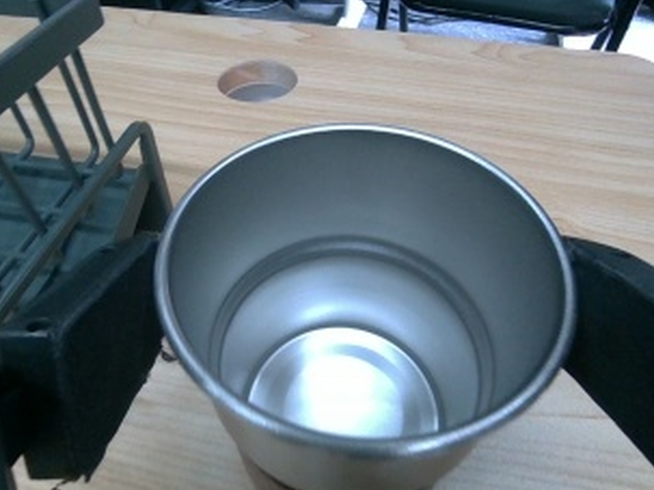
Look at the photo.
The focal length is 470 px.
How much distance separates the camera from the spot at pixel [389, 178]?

About 0.113 meters.

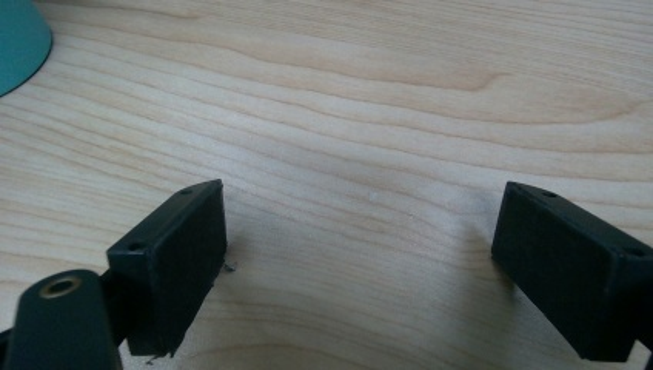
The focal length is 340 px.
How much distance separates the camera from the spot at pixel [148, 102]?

About 0.130 meters.

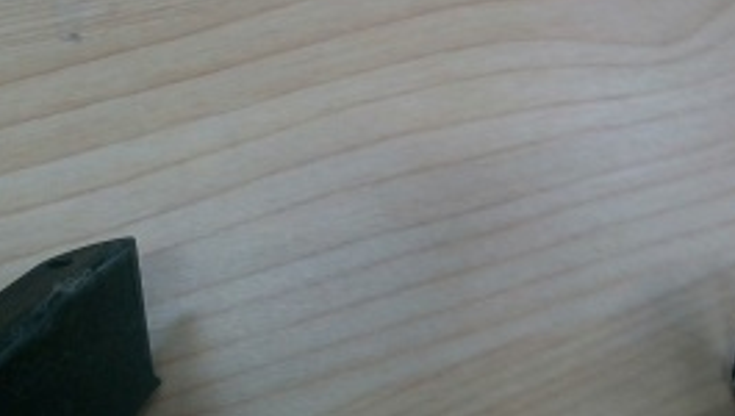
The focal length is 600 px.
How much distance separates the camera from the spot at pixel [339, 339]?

About 0.100 meters.

